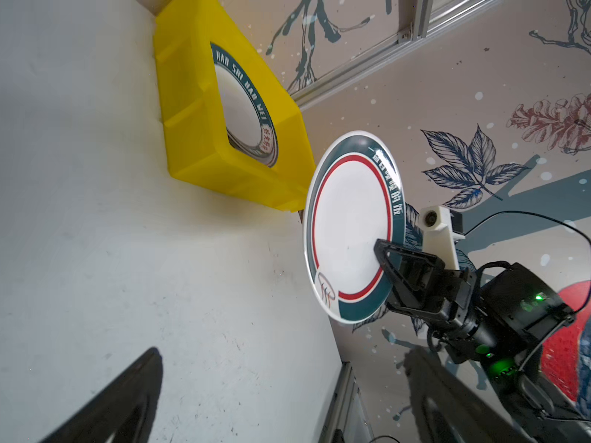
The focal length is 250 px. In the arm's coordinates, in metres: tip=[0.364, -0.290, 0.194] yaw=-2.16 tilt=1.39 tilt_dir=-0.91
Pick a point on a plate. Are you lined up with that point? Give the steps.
Plate: at (355, 209)
Spot straight below the gripper: (38, 403)
Offset right in the picture ≈ 0.120 m
Offset up in the picture ≈ 0.159 m
Picture right, in the arm's axes = (cos(yaw), sin(yaw)) = (cos(-2.16), sin(-2.16)) = (-0.556, -0.831)
Picture up, in the arm's axes = (-sin(yaw), cos(yaw)) = (0.831, -0.556)
Move = offset right * picture right + offset up * picture up = 0.120 * (-0.556, -0.831) + 0.159 * (0.831, -0.556) = (0.065, -0.188) m
Target = tip + move = (0.364, -0.290) + (0.065, -0.188) = (0.429, -0.478) m
Length of the move = sqrt(0.065^2 + (-0.188)^2) = 0.199 m
Lined up (within 0.02 m)? 0.199 >= 0.02, so no
